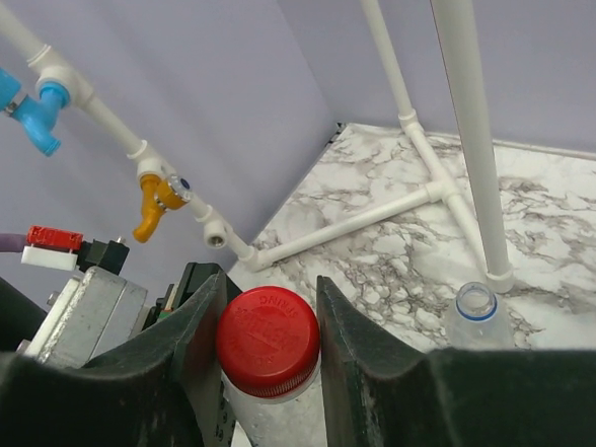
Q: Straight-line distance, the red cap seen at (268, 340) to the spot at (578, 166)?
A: About 26.2in, straight-line.
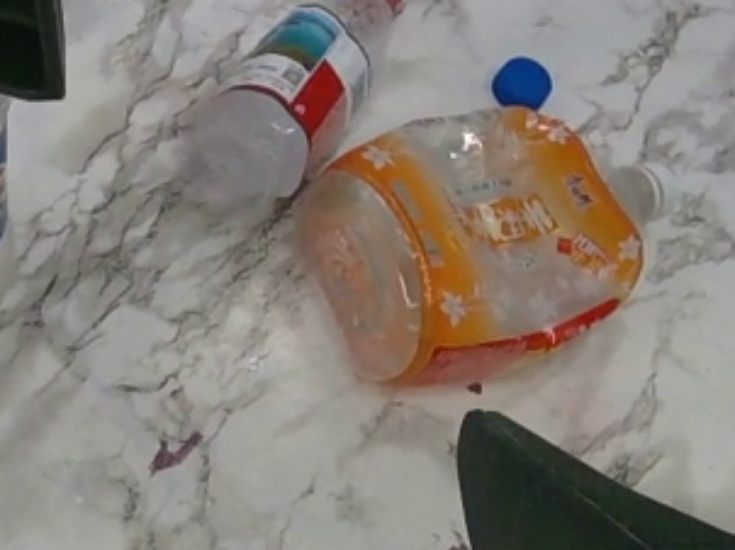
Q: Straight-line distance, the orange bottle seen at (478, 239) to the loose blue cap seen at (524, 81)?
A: About 5.7in, straight-line.
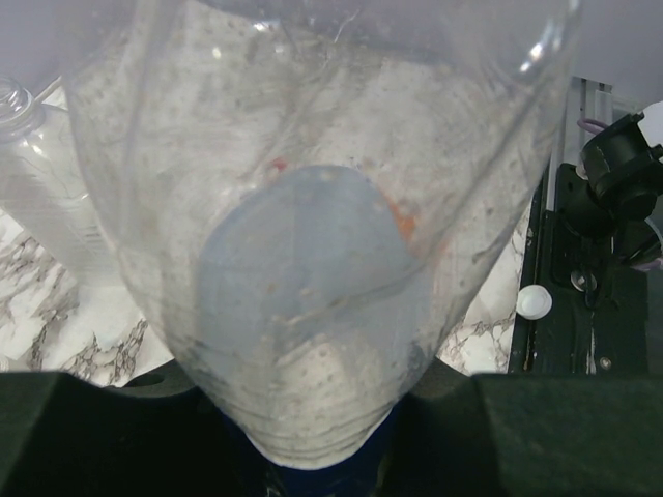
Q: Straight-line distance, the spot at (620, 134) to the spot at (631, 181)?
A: About 2.0in, straight-line.
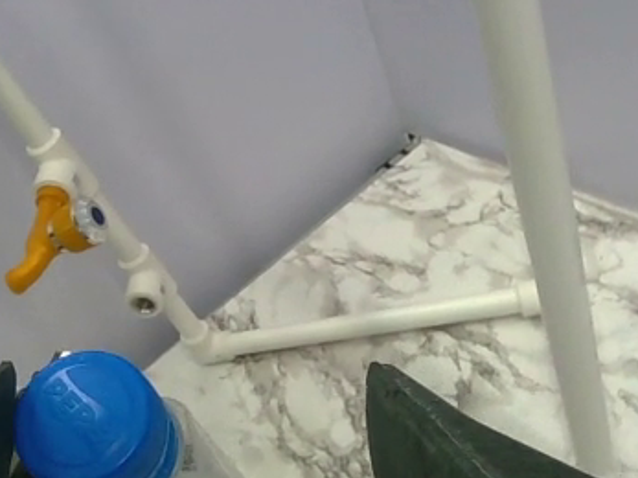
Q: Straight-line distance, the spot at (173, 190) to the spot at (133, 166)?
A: About 2.4in, straight-line.
